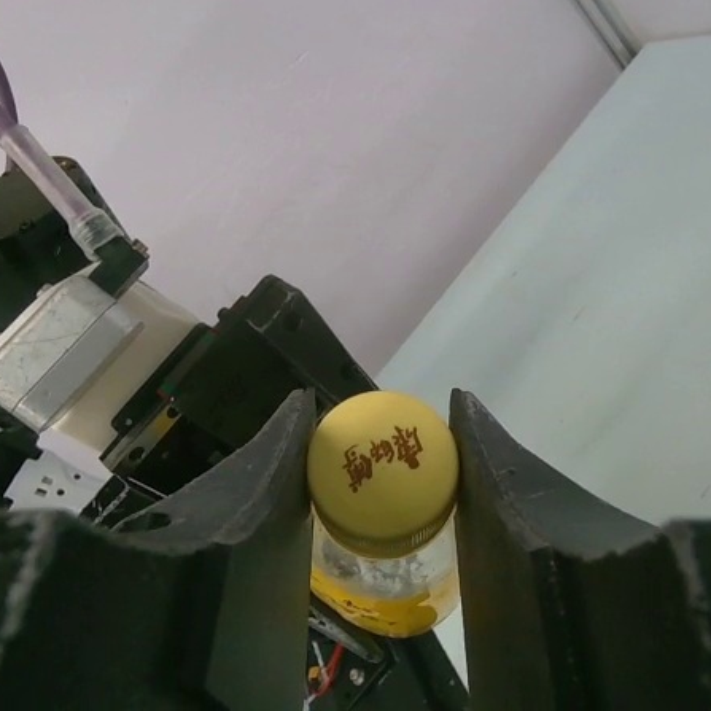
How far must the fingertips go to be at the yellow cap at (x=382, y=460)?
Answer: 32 mm
